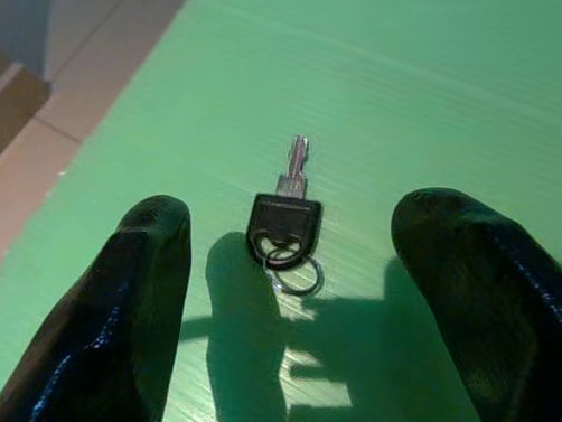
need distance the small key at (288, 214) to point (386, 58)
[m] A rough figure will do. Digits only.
0.06

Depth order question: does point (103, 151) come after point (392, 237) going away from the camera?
yes

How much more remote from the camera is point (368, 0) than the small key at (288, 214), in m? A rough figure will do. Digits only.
0.03

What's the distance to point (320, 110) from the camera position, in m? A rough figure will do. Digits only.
0.14

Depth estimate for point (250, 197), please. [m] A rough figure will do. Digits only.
0.13

